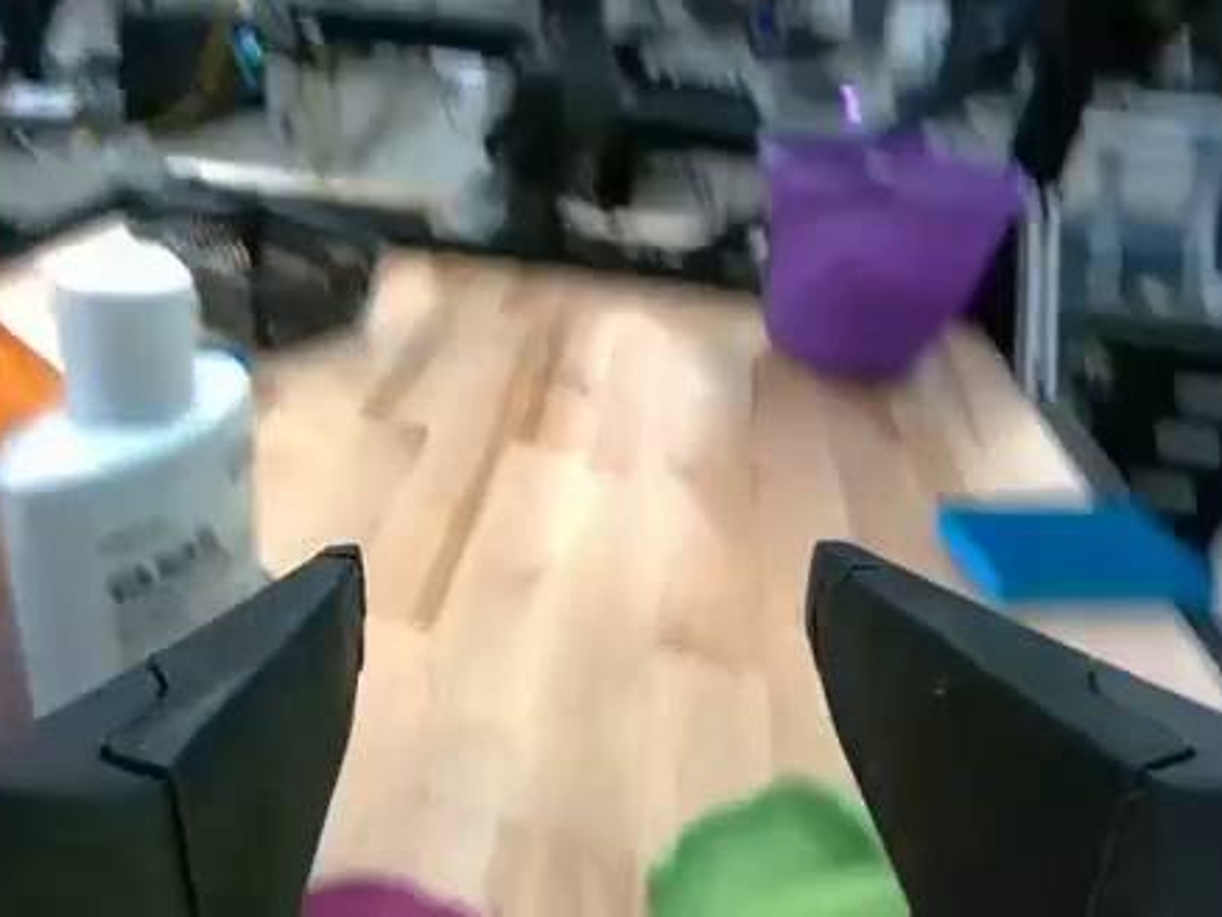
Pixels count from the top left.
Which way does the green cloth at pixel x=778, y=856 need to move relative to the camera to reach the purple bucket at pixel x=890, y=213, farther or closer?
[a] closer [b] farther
b
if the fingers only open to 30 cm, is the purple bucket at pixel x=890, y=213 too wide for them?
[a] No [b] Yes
a
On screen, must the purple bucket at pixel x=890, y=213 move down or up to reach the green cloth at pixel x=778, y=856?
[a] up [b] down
b
